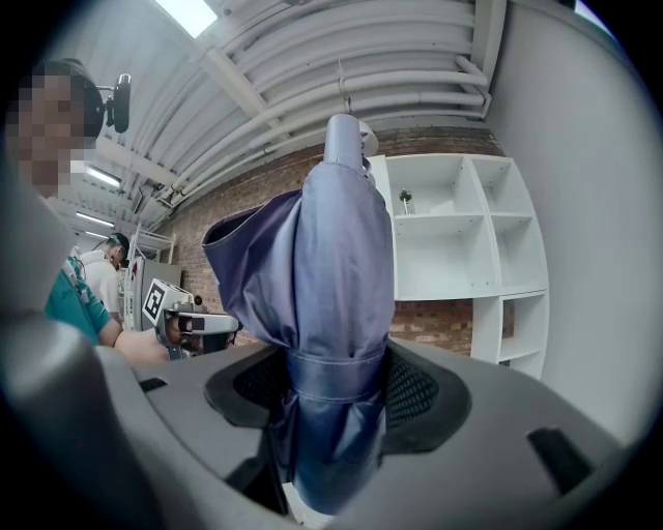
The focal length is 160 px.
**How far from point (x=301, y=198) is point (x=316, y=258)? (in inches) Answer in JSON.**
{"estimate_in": 1.3}

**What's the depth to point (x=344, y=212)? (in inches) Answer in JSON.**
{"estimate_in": 2.7}

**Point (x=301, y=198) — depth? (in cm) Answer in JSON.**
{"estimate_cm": 7.5}

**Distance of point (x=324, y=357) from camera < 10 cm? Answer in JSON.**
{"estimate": true}

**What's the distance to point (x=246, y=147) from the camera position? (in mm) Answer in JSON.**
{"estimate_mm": 1141}

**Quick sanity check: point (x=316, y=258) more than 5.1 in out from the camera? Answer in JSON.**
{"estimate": false}

